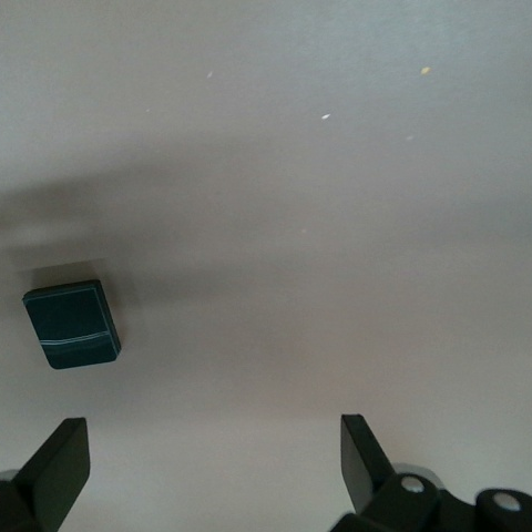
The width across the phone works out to 7 cm.
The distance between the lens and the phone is 40 cm.
